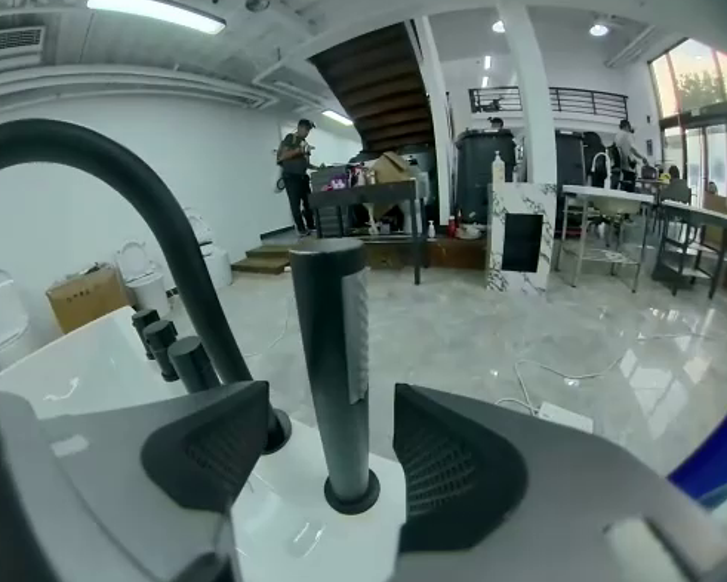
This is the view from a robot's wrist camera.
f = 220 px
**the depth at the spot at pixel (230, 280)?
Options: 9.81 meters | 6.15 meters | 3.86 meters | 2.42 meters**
2.42 meters

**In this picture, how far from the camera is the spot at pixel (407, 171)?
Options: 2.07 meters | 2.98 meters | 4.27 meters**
2.07 meters

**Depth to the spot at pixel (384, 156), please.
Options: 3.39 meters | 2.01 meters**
2.01 meters

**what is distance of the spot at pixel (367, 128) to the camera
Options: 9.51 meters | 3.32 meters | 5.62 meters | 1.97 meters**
3.32 meters

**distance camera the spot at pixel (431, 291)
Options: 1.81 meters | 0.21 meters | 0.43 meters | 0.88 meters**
1.81 meters

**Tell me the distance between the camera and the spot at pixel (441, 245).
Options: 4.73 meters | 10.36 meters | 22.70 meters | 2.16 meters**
2.16 meters

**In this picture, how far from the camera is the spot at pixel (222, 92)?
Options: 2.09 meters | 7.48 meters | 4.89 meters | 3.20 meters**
2.09 meters

